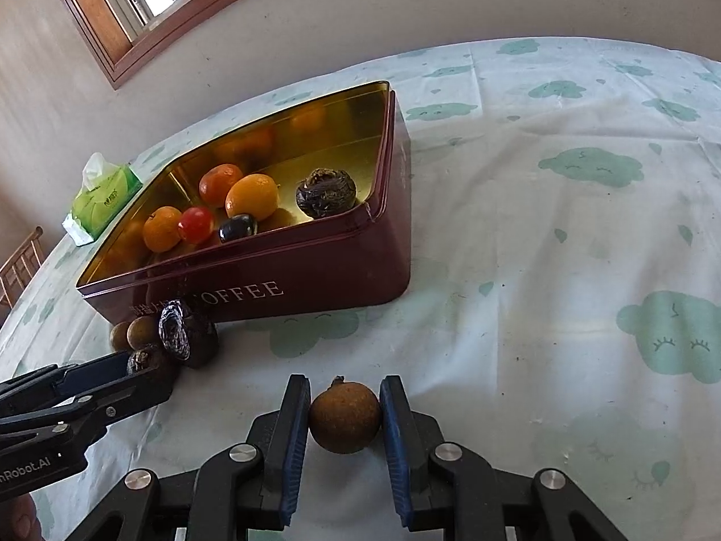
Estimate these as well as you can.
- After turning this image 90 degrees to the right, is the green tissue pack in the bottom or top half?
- Top
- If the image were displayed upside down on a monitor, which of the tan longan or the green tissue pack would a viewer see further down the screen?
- The green tissue pack
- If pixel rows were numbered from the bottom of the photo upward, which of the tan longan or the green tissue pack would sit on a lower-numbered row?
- The tan longan
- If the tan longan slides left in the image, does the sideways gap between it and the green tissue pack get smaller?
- Yes
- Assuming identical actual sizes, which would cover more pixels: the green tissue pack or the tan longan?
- The tan longan
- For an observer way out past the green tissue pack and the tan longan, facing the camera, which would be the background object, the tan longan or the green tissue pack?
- The tan longan
